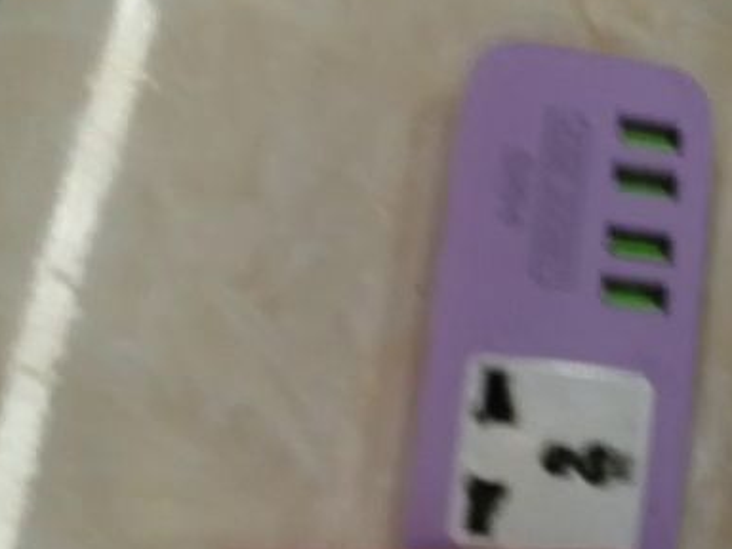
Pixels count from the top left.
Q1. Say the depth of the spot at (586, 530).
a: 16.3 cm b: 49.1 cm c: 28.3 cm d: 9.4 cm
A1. a: 16.3 cm

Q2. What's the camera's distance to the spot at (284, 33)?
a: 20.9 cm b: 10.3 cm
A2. a: 20.9 cm

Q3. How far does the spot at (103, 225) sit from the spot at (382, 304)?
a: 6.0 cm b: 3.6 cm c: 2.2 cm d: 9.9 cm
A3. a: 6.0 cm

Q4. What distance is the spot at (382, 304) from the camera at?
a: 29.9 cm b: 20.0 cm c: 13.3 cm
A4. b: 20.0 cm

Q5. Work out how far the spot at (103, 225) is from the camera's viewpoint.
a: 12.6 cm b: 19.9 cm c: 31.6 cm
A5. b: 19.9 cm

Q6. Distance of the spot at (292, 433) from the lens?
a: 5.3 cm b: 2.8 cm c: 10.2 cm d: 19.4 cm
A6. d: 19.4 cm

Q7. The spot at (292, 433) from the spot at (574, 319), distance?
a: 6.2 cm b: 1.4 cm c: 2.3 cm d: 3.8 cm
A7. a: 6.2 cm

